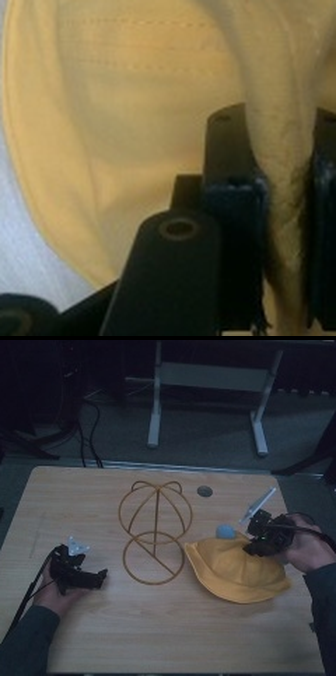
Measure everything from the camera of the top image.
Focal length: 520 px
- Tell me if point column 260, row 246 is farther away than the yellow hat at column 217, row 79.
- no
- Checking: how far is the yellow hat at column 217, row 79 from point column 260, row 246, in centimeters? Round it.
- 5cm
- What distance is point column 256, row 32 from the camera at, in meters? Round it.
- 0.09m
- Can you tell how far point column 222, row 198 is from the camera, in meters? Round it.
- 0.08m
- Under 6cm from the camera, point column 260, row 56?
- no
